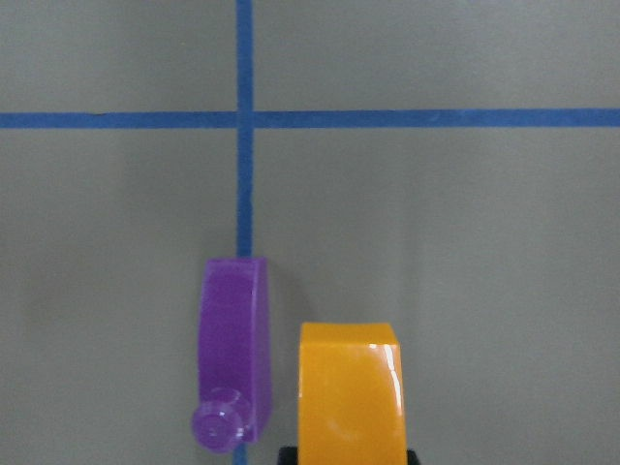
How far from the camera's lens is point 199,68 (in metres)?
0.27

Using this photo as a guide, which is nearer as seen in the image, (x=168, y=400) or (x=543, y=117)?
(x=543, y=117)

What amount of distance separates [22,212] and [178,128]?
116 millimetres

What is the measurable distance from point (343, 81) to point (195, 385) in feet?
0.66

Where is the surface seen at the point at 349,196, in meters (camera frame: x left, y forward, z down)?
(-0.022, 0.257, -0.020)

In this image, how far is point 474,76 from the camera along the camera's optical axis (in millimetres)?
246

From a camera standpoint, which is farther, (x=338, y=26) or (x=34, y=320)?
(x=34, y=320)

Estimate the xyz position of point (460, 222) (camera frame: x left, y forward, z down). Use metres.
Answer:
(-0.083, 0.250, -0.005)

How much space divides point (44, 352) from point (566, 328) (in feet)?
1.03

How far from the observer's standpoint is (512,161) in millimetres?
245

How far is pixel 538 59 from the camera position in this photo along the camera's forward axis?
242 mm

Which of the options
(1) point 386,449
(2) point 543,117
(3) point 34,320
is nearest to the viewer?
(1) point 386,449

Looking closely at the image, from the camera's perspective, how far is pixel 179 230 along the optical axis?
0.27 meters

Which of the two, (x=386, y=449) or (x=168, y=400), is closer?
(x=386, y=449)

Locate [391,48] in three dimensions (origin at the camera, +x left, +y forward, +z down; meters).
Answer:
(-0.045, 0.252, -0.102)

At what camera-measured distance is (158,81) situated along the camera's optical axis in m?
0.27

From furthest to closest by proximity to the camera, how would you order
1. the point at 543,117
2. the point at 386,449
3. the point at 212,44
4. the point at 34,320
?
the point at 34,320 > the point at 212,44 > the point at 543,117 > the point at 386,449

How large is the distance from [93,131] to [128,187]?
0.04 meters

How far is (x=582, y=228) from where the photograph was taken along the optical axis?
0.24 metres

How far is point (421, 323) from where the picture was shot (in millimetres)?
254

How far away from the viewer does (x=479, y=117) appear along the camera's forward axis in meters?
0.25

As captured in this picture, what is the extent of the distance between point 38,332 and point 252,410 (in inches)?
6.25

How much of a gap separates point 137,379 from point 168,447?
0.05 meters
